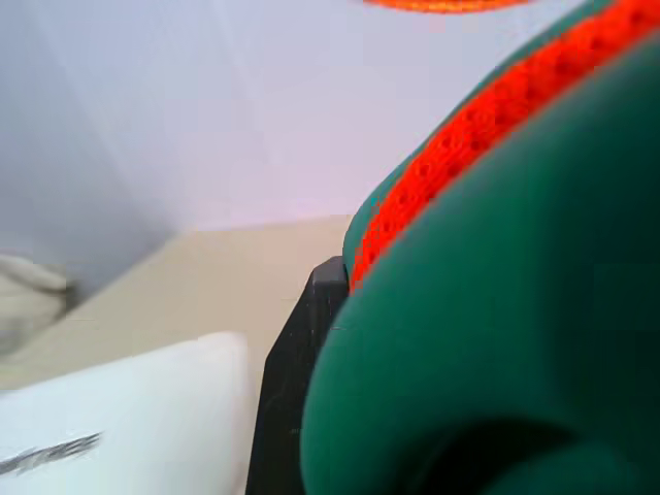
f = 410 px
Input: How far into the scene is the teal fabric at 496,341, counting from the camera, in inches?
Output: Its depth is about 2.2 in.
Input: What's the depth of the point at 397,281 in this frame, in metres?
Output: Roughly 0.063 m.
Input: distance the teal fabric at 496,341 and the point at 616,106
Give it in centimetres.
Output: That's roughly 3.2 cm.
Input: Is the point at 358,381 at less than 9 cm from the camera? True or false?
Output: True.
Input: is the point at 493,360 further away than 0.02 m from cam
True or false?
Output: True.
